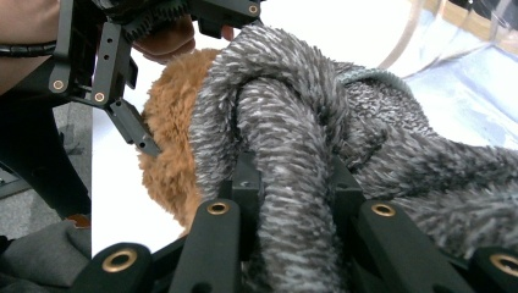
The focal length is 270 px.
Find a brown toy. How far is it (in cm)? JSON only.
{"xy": [170, 176], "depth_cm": 14.1}
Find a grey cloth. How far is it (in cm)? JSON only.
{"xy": [293, 106], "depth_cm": 8.4}
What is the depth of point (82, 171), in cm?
117.6
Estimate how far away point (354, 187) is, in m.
0.076
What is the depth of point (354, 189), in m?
0.075
